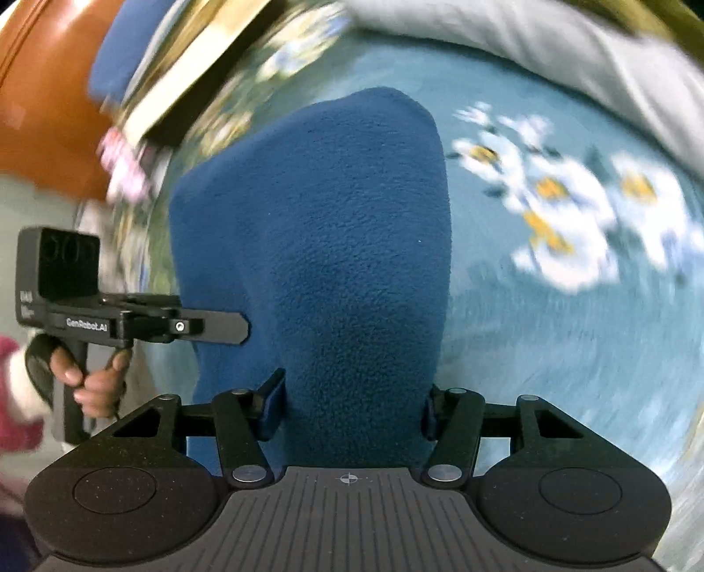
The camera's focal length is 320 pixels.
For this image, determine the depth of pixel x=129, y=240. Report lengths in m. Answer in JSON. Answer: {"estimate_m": 0.586}
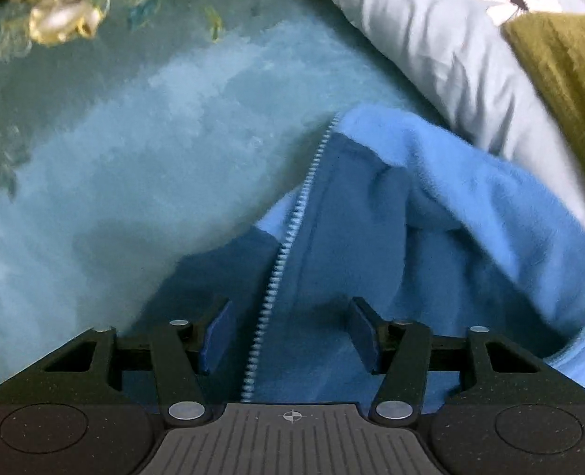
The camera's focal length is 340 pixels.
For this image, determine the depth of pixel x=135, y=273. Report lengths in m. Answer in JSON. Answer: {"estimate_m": 0.234}
